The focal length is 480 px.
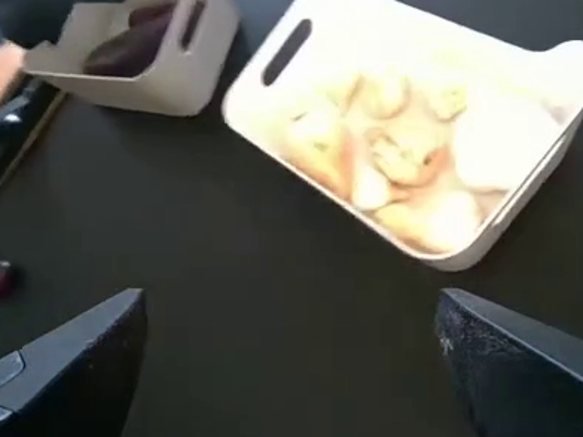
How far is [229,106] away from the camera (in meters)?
0.344

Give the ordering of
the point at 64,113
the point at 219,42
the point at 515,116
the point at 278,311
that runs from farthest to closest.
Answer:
the point at 64,113 > the point at 219,42 > the point at 278,311 > the point at 515,116

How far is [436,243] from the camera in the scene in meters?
0.310

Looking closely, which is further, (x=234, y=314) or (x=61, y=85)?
(x=61, y=85)

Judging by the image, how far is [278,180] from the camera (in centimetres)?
41.0

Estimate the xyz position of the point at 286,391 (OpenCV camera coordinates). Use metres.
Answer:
(-0.004, 0.127, 0.351)

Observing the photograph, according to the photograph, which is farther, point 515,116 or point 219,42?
point 219,42

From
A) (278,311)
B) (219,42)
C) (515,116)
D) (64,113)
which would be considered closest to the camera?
(515,116)

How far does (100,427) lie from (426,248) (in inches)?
10.41

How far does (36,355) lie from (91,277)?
1.429 ft

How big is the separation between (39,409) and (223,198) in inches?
14.66

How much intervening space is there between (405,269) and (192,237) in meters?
0.191

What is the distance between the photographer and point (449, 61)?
335 mm

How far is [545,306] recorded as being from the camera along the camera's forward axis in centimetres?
30.1

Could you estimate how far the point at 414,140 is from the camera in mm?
342

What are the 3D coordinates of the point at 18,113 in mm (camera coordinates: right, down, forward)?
(-325, -125, 557)

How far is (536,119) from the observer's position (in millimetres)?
297

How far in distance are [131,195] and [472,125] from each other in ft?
1.057

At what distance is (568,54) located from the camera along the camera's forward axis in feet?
0.873

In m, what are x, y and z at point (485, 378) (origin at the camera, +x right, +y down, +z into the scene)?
(0.035, 0.029, 0.090)

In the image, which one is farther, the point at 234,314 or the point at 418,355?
the point at 234,314

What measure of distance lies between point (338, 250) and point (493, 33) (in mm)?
196

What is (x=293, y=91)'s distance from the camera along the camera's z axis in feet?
1.200
